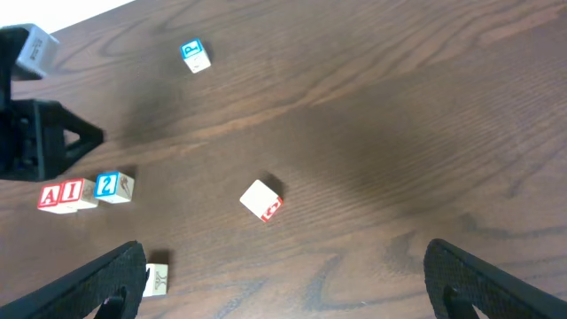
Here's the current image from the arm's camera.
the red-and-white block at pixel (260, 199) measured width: 37mm
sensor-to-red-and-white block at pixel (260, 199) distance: 300mm
